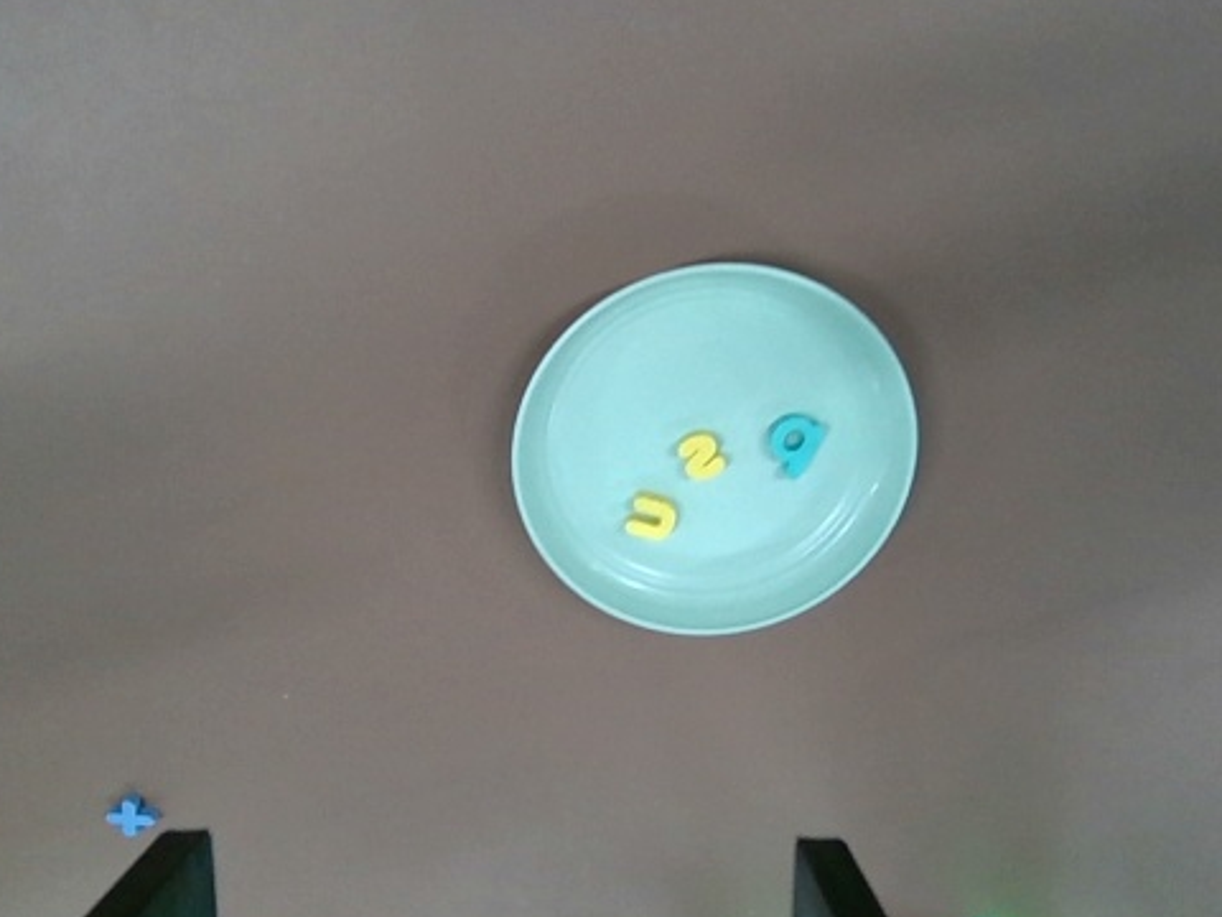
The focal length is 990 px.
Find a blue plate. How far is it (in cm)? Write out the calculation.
Location: (744, 355)
Opposite edges: (512, 448), (915, 448)
Size in the image = 915 - 512 = 403 px
True size: about 19.6 cm
Distance from the camera = focal length * true size / size in the image = 990 * 19.6 / 403 = 48.1 cm
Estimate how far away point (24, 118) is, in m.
0.438
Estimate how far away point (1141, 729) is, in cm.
58.3
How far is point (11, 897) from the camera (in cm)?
65.3
